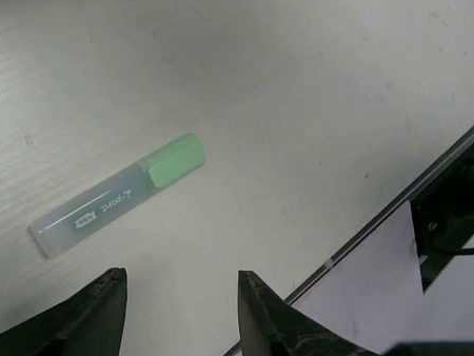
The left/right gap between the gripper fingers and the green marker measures 40 millimetres to the left.
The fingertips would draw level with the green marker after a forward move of 88 millimetres.
